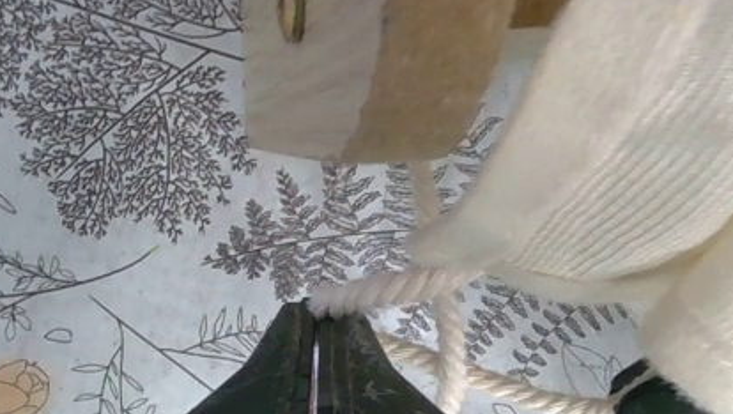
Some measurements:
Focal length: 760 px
Would you say the spot at (13, 46) or the spot at (270, 398) is farther from the camera?
(A) the spot at (270, 398)
(B) the spot at (13, 46)
B
Give me the range from the camera to the spot at (291, 397).
(A) 148 mm
(B) 93 mm
B
how far between the spot at (117, 43) and the spot at (153, 287)
(A) 309 mm
(B) 669 mm
(C) 66 mm
(D) 143 mm
C
What's the z-distance of the spot at (153, 287) from the camera?
(A) 414 mm
(B) 206 mm
(C) 292 mm
B
I want to know how far the spot at (117, 43) is from the camera.
(A) 73 mm
(B) 45 mm
(C) 198 mm
(D) 121 mm
C
Let me know the depth of the spot at (68, 301).
(A) 201 mm
(B) 117 mm
A
does the spot at (273, 299) sit further than 400 mm away from the lens
(A) No
(B) Yes
A
